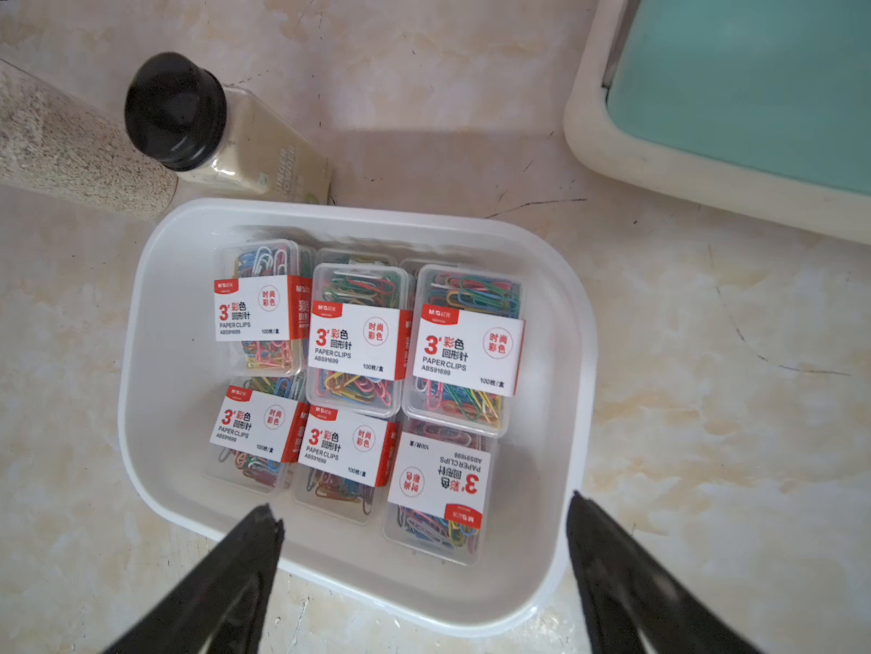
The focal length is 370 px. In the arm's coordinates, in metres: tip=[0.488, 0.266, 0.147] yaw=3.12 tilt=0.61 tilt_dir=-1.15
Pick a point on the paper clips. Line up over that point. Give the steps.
Paper clips: pixel (359, 339)
Where the gripper would land: (483, 438)
Gap right in the picture ≈ -0.059 m
Gap up in the picture ≈ 0.049 m
Picture right, in the arm's axes = (cos(yaw), sin(yaw)) = (cos(3.12), sin(3.12)) = (-1.000, 0.022)
Picture up, in the arm's axes = (-sin(yaw), cos(yaw)) = (-0.022, -1.000)
Move = gap right × picture right + gap up × picture up = -0.059 × (-1.000, 0.022) + 0.049 × (-0.022, -1.000) = (0.058, -0.050) m
New position = tip + move = (0.488, 0.266) + (0.058, -0.050) = (0.546, 0.216) m
Distance to move = √(0.058² + (-0.050)²) = 0.077 m
Lined up before the move (within 0.02 m)? 0.077 ≥ 0.02, so no
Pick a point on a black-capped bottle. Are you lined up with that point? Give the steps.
Black-capped bottle: pixel (175, 110)
Where the gripper would land: (483, 438)
Gap right in the picture ≈ -0.119 m
Gap up in the picture ≈ 0.137 m
Picture right, in the arm's axes = (cos(yaw), sin(yaw)) = (cos(3.12), sin(3.12)) = (-1.000, 0.022)
Picture up, in the arm's axes = (-sin(yaw), cos(yaw)) = (-0.022, -1.000)
Move = gap right × picture right + gap up × picture up = -0.119 × (-1.000, 0.022) + 0.137 × (-0.022, -1.000) = (0.116, -0.140) m
New position = tip + move = (0.488, 0.266) + (0.116, -0.140) = (0.604, 0.126) m
Distance to move = √(0.116² + (-0.140)²) = 0.182 m
Lined up (within 0.02 m)? 0.182 ≥ 0.02, so no
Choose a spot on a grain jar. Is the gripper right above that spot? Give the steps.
Grain jar: pixel (26, 141)
Where the gripper would land: (483, 438)
Gap right in the picture ≈ -0.244 m
Gap up in the picture ≈ 0.149 m
Picture right, in the arm's axes = (cos(yaw), sin(yaw)) = (cos(3.12), sin(3.12)) = (-1.000, 0.022)
Picture up, in the arm's axes = (-sin(yaw), cos(yaw)) = (-0.022, -1.000)
Move = gap right × picture right + gap up × picture up = -0.244 × (-1.000, 0.022) + 0.149 × (-0.022, -1.000) = (0.241, -0.154) m
New position = tip + move = (0.488, 0.266) + (0.241, -0.154) = (0.729, 0.112) m
Distance to move = √(0.241² + (-0.154)²) = 0.286 m
Lined up (within 0.02 m)? 0.286 ≥ 0.02, so no
